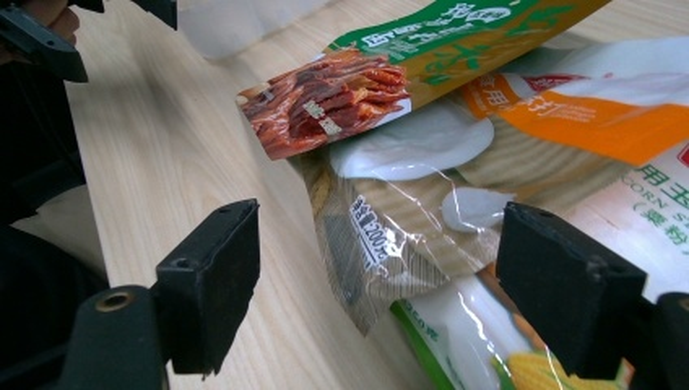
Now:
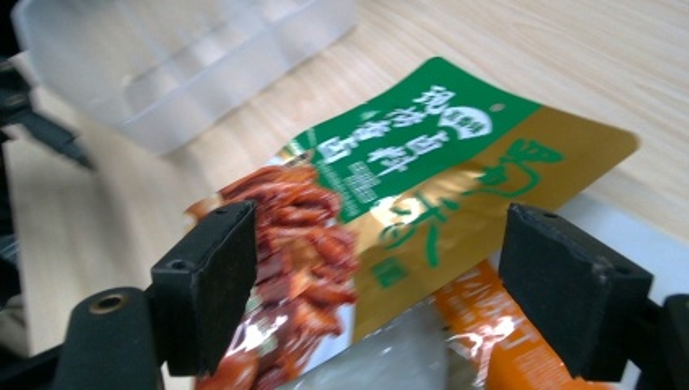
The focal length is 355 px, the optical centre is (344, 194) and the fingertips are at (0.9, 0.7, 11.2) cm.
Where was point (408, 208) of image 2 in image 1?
[448, 52]
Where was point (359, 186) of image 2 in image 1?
[402, 48]
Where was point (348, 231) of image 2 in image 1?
[397, 67]
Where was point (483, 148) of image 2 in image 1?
[506, 22]
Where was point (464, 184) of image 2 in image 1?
[493, 37]
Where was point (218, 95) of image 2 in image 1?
[264, 15]
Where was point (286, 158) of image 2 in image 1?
[331, 50]
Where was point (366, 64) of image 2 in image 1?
out of view
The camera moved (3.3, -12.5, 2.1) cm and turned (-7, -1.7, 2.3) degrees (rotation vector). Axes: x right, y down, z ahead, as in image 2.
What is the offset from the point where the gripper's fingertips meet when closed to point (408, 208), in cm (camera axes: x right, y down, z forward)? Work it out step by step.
Match in image 1: (448, 52)
Lens distortion: small
Corrected for the turn = (448, 52) rotated by (7, 1.7, -2.3) degrees = (459, -8)
Parallax in y = -8 − 208 = -216 px
Pixels from centre = -8 − 194 = -202 px
Depth = (focal length × move down − pixels from centre × move ahead) / parallax = (355 × (-12.5) − (-202) × 2.1) / (-216) = (-4437.5 − (-424.2)) / (-216) = -4013.3 / (-216) = 18.6 cm
Right of the camera = (x − centre x) × depth / focal length = (408 − 344) × 18.6 / 355 = 3.4 cm
Down from the camera = (y − centre y) × depth / focal length = (208 − 194) × 18.6 / 355 = 0.7 cm
From the fingertips = (right, down, depth) − fingertips = (3.4, 0.7, 18.6) − (0.9, 0.7, 11.2) = (2.5, 0.0, 7.4) cm
Between the fingers? no
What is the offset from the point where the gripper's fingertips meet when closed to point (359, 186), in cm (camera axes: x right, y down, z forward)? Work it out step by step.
Match in image 1: (402, 48)
Lens distortion: small
Corrected for the turn = (402, 48) rotated by (7, 1.7, -2.3) degrees = (410, -9)
Parallax in y = -9 − 186 = -195 px
Pixels from centre = -9 − 194 = -203 px
Depth = (focal length × move down − pixels from centre × move ahead) / parallax = (355 × (-12.5) − (-203) × 2.1) / (-195) = (-4437.5 − (-426.3)) / (-195) = -4011.2 / (-195) = 20.6 cm
Right of the camera = (x − centre x) × depth / focal length = (359 − 344) × 20.6 / 355 = 0.9 cm
Down from the camera = (y − centre y) × depth / focal length = (186 − 194) × 20.6 / 355 = -0.5 cm
From the fingertips = (right, down, depth) − fingertips = (0.9, -0.5, 20.6) − (0.9, 0.7, 11.2) = (0.0, -1.2, 9.4) cm
Between the fingers? no
